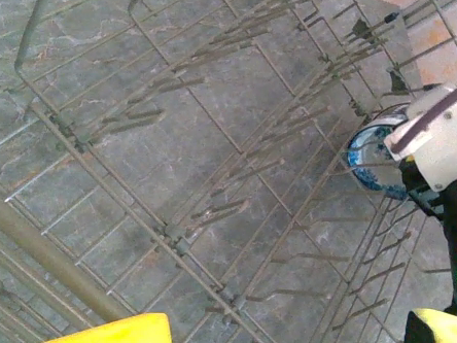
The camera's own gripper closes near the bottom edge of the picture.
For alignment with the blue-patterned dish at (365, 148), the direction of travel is right.
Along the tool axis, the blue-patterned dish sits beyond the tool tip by 39.5 cm.
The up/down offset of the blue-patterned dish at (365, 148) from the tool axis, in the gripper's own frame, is 10.8 cm down.
